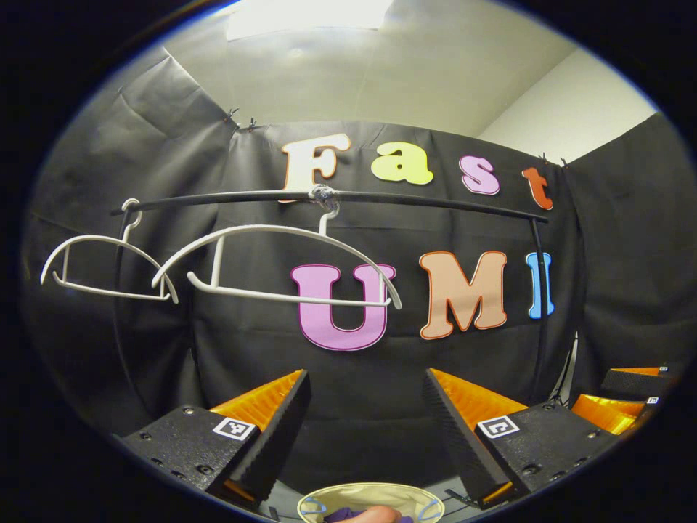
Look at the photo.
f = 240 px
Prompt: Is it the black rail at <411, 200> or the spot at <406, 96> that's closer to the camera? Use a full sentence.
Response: Of the black rail at <411, 200> and the spot at <406, 96>, the one in front from the camera's view is the black rail at <411, 200>.

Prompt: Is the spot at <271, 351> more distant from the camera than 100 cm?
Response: Nope

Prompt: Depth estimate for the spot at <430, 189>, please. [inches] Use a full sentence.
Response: The camera sees the spot at <430, 189> at a depth of 29.9 in.

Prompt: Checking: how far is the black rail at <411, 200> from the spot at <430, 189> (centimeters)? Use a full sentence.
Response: The direct distance between the black rail at <411, 200> and the spot at <430, 189> works out to 49.5 cm.

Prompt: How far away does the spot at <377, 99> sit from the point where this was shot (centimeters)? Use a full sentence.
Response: The camera is separated from the spot at <377, 99> by 148.1 cm.

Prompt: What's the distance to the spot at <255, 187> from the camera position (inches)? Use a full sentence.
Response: The spot at <255, 187> lies at roughly 30.2 in from the camera.

